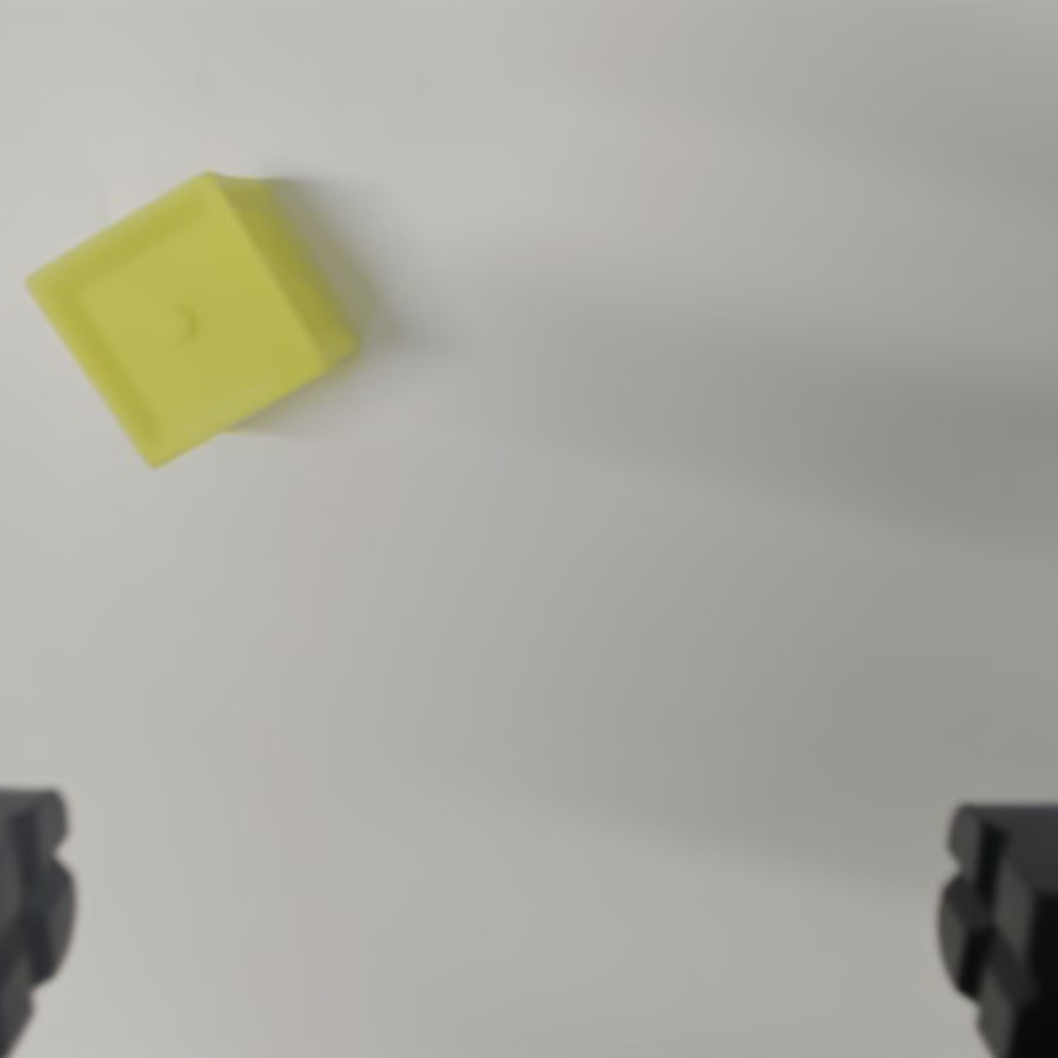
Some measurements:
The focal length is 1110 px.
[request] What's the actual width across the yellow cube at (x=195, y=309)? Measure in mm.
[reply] 67 millimetres
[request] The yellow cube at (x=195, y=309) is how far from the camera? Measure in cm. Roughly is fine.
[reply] 28 centimetres
